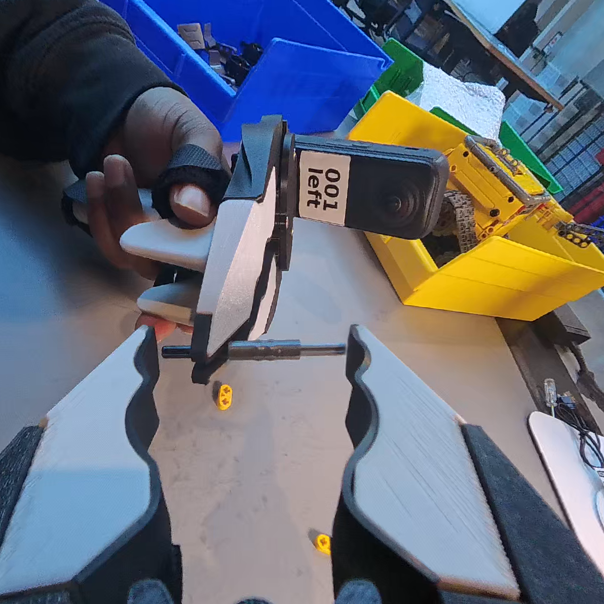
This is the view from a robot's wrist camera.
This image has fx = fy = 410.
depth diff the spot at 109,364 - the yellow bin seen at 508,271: -0.322 meters.
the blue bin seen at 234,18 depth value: 0.604 meters.
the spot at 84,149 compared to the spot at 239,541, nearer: The spot at 239,541.
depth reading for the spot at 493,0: 3.815 meters.
